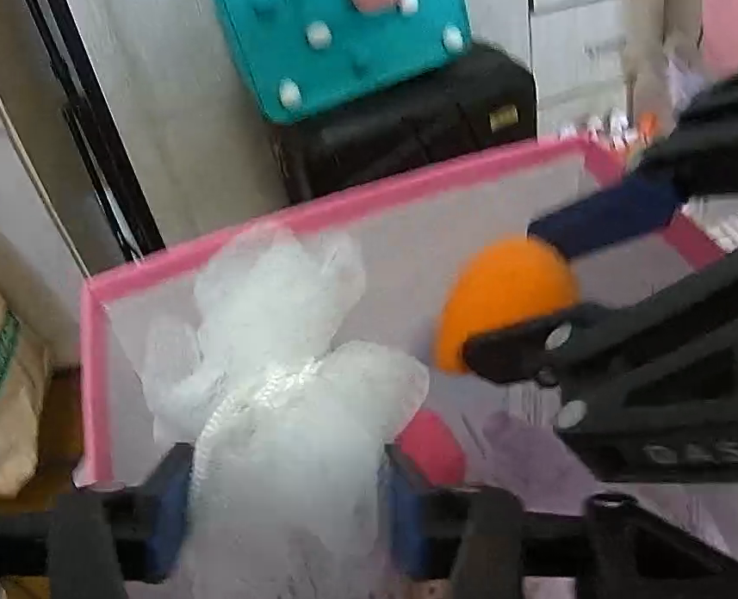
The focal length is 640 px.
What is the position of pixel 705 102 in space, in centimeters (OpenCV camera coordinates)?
(10.0, -5.7, 16.3)

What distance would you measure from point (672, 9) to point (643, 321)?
4.027 ft

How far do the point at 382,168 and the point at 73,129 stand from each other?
0.624 m

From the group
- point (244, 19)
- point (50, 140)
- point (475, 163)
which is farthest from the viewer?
point (50, 140)

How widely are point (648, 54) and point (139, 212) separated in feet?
3.264

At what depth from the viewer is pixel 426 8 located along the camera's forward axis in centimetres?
73.5

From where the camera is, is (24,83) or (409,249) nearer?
(409,249)

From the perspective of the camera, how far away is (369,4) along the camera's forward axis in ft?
2.226

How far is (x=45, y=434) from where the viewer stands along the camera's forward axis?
106.8 cm

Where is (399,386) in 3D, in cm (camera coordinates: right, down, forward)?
(0.7, 2.0, 14.6)

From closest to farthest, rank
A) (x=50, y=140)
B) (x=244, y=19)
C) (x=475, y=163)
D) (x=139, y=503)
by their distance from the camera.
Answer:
(x=139, y=503)
(x=475, y=163)
(x=244, y=19)
(x=50, y=140)

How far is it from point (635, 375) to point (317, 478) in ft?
0.219

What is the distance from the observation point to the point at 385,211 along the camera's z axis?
236mm

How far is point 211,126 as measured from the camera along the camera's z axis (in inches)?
35.85

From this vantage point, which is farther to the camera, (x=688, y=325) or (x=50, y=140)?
(x=50, y=140)

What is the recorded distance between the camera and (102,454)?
165mm

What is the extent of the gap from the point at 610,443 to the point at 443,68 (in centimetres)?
77.6

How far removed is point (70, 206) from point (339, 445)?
3.558 ft

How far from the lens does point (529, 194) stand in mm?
248

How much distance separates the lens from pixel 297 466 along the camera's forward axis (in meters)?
0.129

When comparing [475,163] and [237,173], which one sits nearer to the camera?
[475,163]

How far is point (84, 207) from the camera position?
111.0 centimetres

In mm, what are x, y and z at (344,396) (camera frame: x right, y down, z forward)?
(-5, 21, 137)
